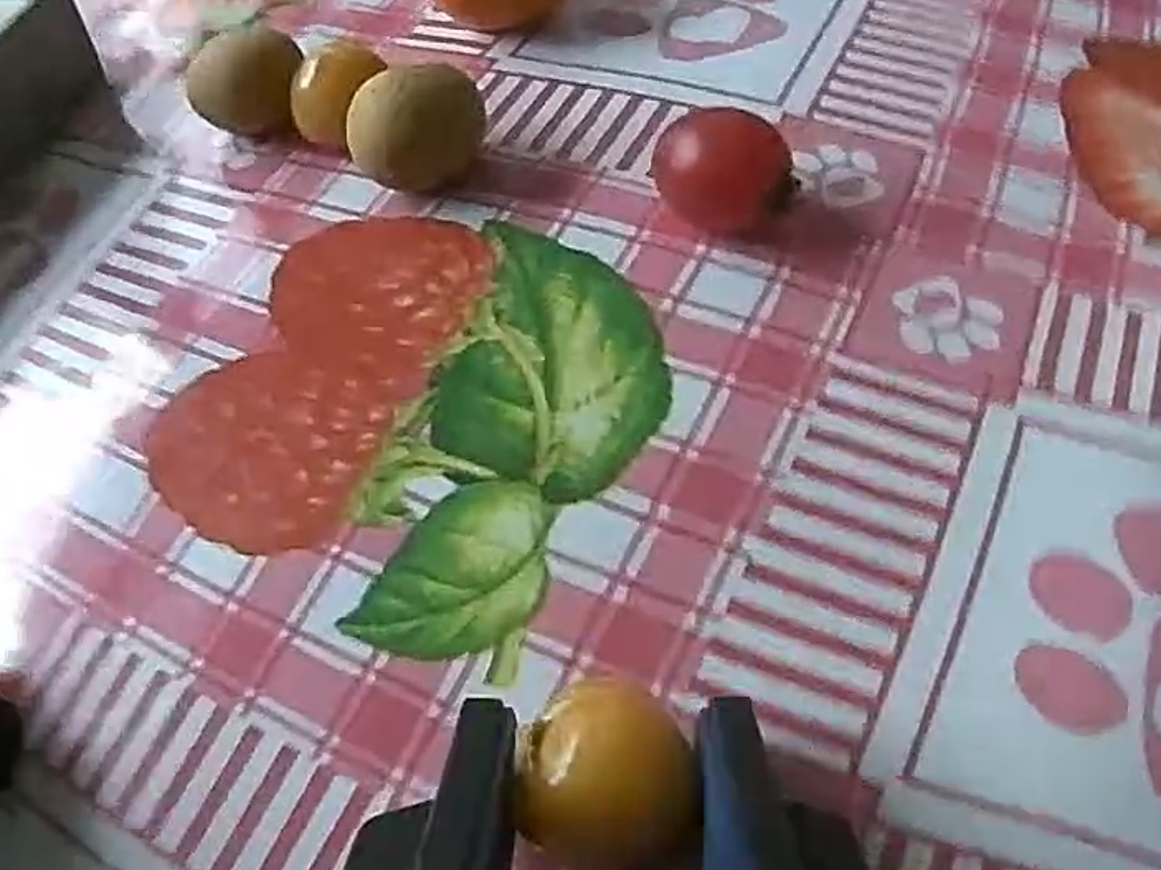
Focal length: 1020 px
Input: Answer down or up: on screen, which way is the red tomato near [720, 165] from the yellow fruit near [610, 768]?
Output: Up.
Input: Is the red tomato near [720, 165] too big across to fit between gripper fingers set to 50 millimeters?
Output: No.
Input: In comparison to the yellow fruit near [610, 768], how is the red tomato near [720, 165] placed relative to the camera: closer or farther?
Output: Farther.
